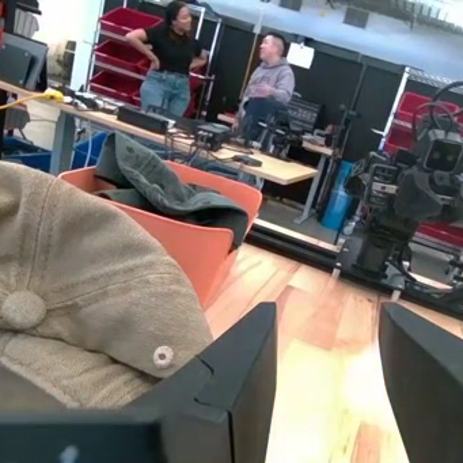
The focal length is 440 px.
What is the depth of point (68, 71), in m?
5.008
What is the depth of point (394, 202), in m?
0.576
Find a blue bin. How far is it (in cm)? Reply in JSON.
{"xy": [333, 219], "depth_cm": 512.2}
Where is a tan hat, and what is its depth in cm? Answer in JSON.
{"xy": [12, 277], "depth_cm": 18.5}
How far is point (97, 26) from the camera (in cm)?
482.5
